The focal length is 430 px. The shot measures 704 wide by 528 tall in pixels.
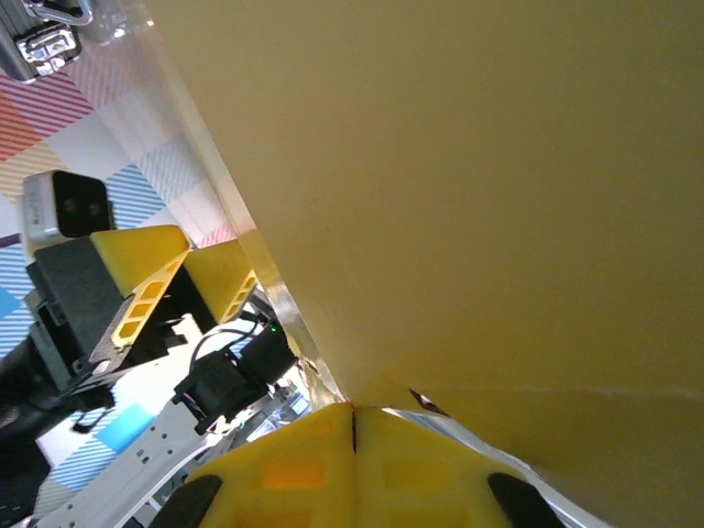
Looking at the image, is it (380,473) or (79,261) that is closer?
(380,473)

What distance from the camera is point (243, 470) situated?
65 mm

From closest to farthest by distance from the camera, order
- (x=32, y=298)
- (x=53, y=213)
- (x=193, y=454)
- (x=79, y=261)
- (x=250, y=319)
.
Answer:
(x=79, y=261)
(x=32, y=298)
(x=53, y=213)
(x=193, y=454)
(x=250, y=319)

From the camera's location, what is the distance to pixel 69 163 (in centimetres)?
62.9

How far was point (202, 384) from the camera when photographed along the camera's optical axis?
0.500 m

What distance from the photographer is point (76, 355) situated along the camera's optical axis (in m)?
0.208

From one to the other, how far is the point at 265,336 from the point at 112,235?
1.208 ft

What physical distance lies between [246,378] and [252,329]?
0.098 m

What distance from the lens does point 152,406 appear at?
769mm

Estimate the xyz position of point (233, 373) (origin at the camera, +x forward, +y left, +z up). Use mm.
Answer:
(510, 134, -128)

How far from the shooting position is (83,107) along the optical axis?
62.0 cm

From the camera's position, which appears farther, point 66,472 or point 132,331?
point 66,472

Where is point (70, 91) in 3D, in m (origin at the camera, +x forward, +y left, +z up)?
(0.607, 0.391, 0.246)

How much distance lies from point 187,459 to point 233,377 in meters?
0.097

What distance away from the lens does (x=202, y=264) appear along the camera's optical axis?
299mm

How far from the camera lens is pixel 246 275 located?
0.964 ft

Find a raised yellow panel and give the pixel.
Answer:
(473, 198)

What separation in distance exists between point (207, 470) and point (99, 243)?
0.531 feet
